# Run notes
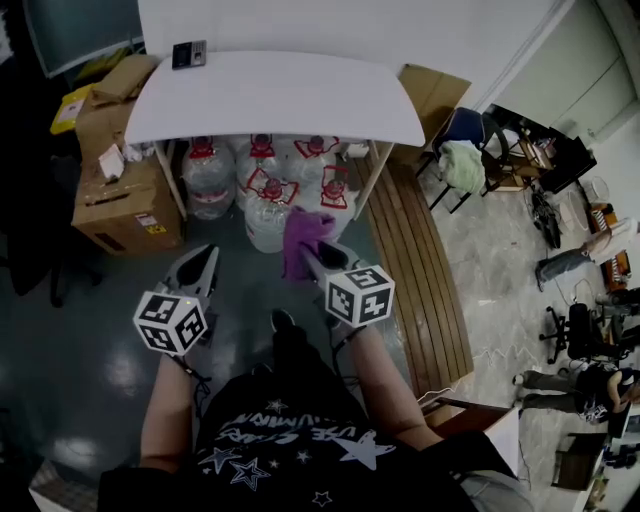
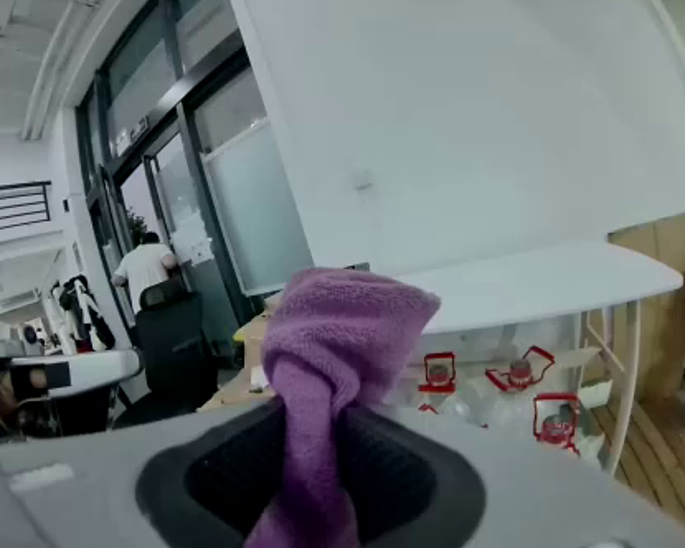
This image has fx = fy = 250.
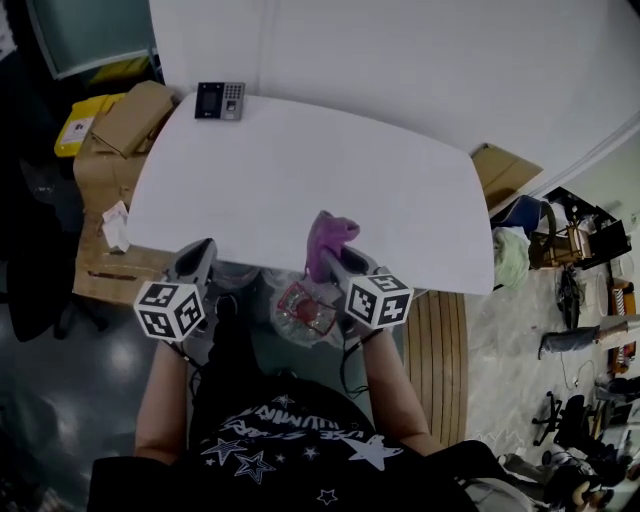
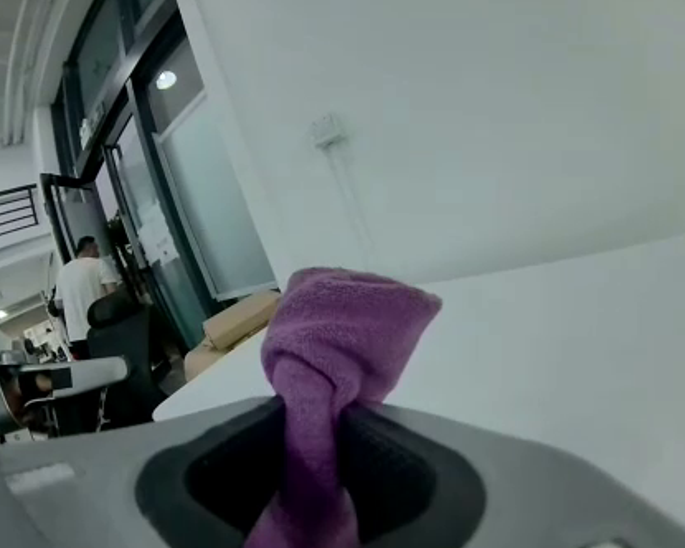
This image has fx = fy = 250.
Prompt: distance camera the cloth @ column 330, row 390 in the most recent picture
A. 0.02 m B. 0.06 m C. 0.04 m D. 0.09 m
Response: D. 0.09 m

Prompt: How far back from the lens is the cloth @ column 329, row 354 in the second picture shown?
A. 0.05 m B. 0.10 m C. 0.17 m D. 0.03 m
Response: B. 0.10 m

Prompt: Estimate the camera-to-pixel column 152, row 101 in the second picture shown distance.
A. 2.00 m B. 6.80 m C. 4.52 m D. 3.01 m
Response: A. 2.00 m

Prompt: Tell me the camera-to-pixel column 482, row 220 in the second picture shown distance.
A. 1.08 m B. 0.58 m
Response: A. 1.08 m

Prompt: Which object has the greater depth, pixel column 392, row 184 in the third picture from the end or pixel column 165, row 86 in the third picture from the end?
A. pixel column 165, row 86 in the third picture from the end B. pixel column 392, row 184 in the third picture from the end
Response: A. pixel column 165, row 86 in the third picture from the end

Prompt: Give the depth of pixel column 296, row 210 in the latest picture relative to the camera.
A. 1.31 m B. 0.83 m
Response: B. 0.83 m

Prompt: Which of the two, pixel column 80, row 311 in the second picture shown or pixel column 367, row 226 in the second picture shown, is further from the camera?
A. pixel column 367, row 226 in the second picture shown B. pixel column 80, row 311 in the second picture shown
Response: B. pixel column 80, row 311 in the second picture shown

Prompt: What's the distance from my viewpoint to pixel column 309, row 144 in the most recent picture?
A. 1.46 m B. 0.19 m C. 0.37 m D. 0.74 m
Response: D. 0.74 m

